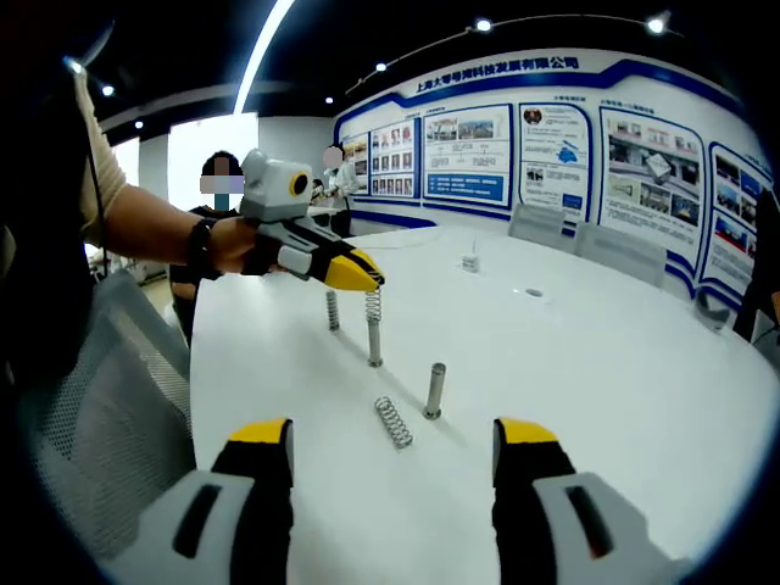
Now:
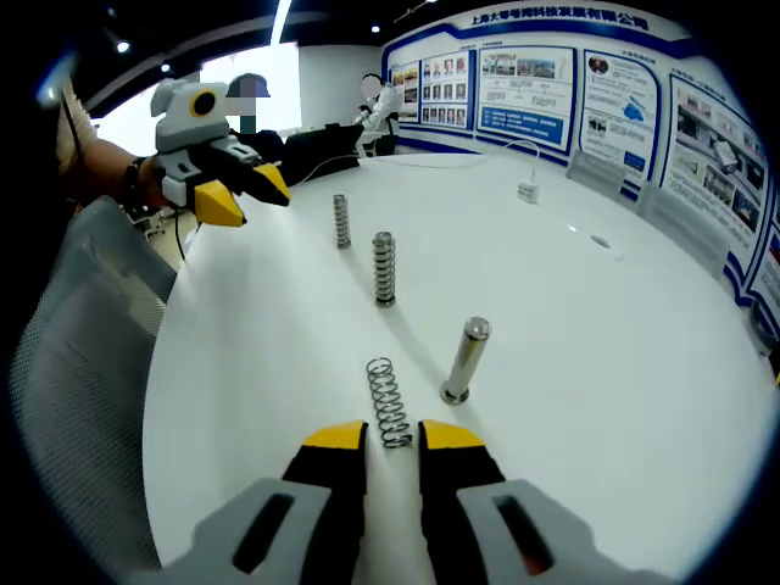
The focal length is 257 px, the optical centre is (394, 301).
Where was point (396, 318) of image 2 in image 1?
[385, 373]
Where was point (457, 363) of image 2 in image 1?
[430, 393]
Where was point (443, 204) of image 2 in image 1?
[402, 285]
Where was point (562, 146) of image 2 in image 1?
[504, 202]
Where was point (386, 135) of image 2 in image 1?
[343, 211]
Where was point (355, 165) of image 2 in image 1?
hidden
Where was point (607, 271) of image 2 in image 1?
[539, 316]
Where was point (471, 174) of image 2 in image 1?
[422, 252]
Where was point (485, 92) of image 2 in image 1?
[430, 159]
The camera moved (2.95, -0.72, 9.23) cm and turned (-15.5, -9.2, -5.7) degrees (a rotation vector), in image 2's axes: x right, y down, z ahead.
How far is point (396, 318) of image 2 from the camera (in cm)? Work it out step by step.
In image 1: (385, 373)
Lens distortion: small
With the camera's turn undone = (385, 373) rotated by (15.5, 9.2, 5.7) degrees = (423, 303)
Parallax in x = 423 - 396 = 27 px
Pixels from centre = 423 - 394 = 29 px
Depth = (focal length * move right - pixels from centre * move ahead) / parallax = (257 * 2.95 - 29 * 9.23) / 27 = (758.15 - 267.67) / 27 = 490.48 / 27 = 18.2 cm
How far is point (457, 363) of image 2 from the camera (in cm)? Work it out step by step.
In image 1: (430, 393)
Lens distortion: small
With the camera's turn undone = (430, 393) rotated by (15.5, 9.2, 5.7) degrees = (464, 327)
Parallax in y = 327 - 363 = -36 px
Pixels from centre = 327 - 301 = 26 px
Depth = (focal length * move down - pixels from centre * move ahead) / parallax = (257 * (-0.72) - 26 * 9.23) / (-36) = (-185.04 - 239.98) / (-36) = -425.02 / (-36) = 11.8 cm
